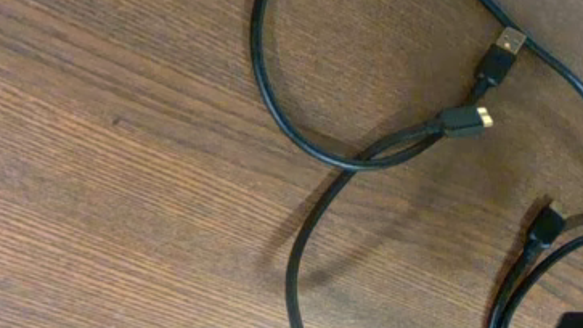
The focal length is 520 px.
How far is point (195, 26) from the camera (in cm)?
23.6
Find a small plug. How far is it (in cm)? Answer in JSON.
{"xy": [464, 121], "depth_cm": 27.8}
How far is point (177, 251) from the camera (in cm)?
23.8
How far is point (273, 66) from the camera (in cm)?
24.9
